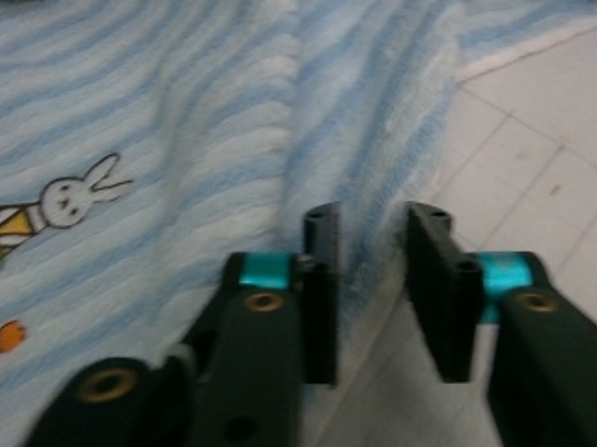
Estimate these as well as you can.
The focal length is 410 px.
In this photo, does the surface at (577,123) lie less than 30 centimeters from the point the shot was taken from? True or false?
True.
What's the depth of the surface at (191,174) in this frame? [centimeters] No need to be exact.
I'd say 11 centimeters.
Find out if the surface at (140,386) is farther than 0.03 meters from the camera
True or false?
True.
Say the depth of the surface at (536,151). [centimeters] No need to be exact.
12 centimeters or so.
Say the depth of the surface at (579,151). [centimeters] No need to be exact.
Roughly 12 centimeters.
